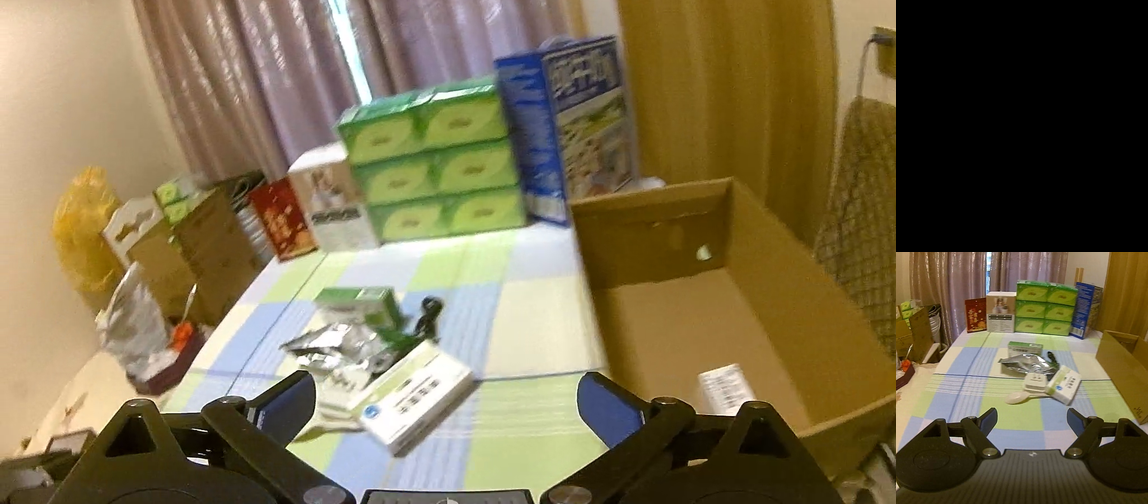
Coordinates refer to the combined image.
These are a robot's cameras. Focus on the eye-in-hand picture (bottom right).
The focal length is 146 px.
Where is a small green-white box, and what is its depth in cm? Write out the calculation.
Pixel: (1025, 348)
Edges: (1007, 349), (1042, 348)
Size in the image = sqrt((1042 - 1007)^2 + (349 - 348)^2) = 35 px
Physical size: about 11.7 cm
Distance = focal length * physical size / size in the image = 146 * 11.7 / 35 = 48.8 cm
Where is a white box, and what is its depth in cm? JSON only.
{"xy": [1000, 312], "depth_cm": 59.9}
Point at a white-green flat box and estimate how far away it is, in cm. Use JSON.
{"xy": [1064, 386], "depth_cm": 38.0}
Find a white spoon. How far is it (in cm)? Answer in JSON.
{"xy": [1019, 397], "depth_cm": 36.6}
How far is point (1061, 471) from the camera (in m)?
0.048
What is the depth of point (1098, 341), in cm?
70.2
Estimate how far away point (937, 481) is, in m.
0.035
